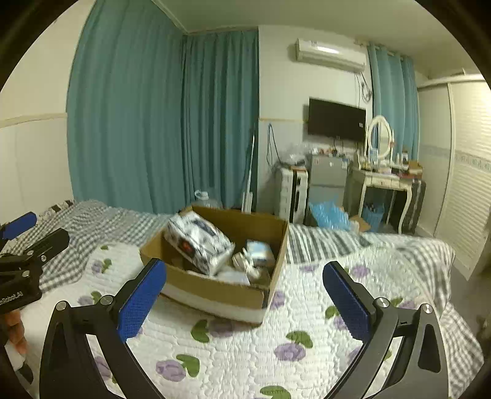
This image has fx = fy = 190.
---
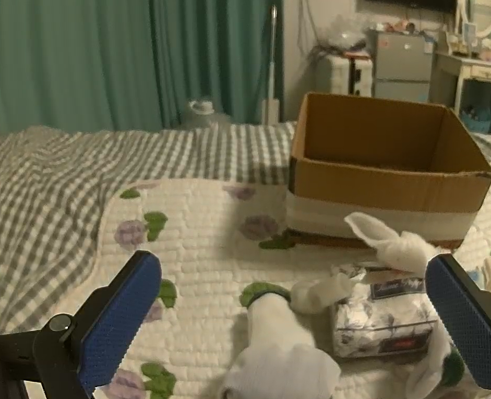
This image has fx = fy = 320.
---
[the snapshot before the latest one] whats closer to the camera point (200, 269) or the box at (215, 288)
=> the box at (215, 288)
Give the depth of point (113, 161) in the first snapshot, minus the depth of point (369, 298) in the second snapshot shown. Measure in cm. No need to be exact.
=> 80cm
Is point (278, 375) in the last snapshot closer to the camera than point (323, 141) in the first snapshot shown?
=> yes
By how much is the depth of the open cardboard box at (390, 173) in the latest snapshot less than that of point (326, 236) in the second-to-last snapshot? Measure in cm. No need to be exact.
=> 23cm
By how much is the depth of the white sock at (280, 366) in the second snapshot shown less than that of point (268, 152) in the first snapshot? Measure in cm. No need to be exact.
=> 186cm
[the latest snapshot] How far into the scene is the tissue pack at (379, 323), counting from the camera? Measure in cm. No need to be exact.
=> about 22cm
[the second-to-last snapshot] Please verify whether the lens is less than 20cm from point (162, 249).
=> no
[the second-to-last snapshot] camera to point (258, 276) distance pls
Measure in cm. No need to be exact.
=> about 30cm
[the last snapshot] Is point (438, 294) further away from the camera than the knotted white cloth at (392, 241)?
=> no
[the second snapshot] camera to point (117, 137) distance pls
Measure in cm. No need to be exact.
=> about 62cm
